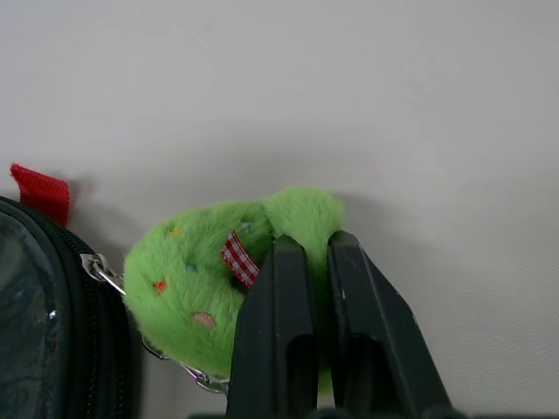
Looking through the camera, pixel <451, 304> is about 9.8cm away.
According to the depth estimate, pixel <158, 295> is 8.4cm from the camera.
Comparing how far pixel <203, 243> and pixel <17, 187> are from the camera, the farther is pixel <17, 187>.
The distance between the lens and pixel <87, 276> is 10.6cm.
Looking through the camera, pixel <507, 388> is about 8.8cm away.
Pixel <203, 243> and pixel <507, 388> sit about 8.7cm from each other.
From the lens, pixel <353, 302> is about 6.6cm away.
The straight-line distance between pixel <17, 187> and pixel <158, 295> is 10.6cm.
